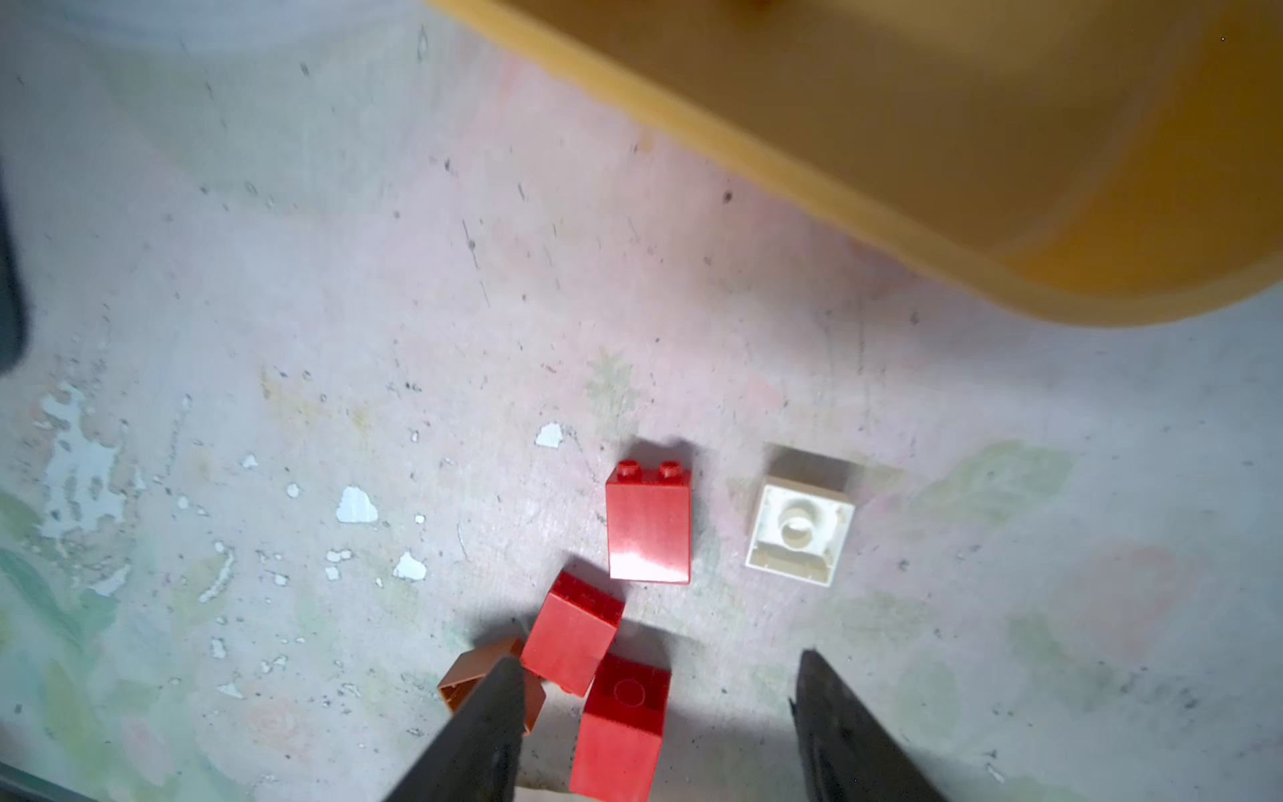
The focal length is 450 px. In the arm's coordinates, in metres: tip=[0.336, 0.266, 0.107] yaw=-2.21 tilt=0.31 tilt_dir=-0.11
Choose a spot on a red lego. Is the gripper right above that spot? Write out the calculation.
Red lego: at (648, 496)
Spot straight below the gripper: (680, 515)
Error right in the image ≈ -0.012 m
Error up in the image ≈ 0.006 m
Image right, in the arm's axes = (cos(yaw), sin(yaw)) = (cos(-2.21), sin(-2.21)) = (-0.597, -0.803)
Image up, in the arm's axes = (-sin(yaw), cos(yaw)) = (0.803, -0.597)
Move = error right × image right + error up × image up = -0.012 × (-0.597, -0.803) + 0.006 × (0.803, -0.597) = (0.012, 0.006) m
Goal = tip + move = (0.336, 0.266) + (0.012, 0.006) = (0.348, 0.272) m
Distance to move = √(0.012² + 0.006²) = 0.013 m
Lined up (within 0.02 m)? 0.013 < 0.02, so yes
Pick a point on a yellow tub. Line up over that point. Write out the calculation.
Yellow tub: at (1049, 146)
Spot straight below the gripper: (680, 515)
Error right in the image ≈ 0.112 m
Error up in the image ≈ 0.118 m
Image right, in the arm's axes = (cos(yaw), sin(yaw)) = (cos(-2.21), sin(-2.21)) = (-0.597, -0.803)
Image up, in the arm's axes = (-sin(yaw), cos(yaw)) = (0.803, -0.597)
Move = error right × image right + error up × image up = 0.112 × (-0.597, -0.803) + 0.118 × (0.803, -0.597) = (0.028, -0.160) m
Goal = tip + move = (0.336, 0.266) + (0.028, -0.160) = (0.364, 0.106) m
Distance to move = √(0.028² + (-0.160)²) = 0.162 m
Lined up to begin with (within 0.02 m)? 0.162 ≥ 0.02, so no
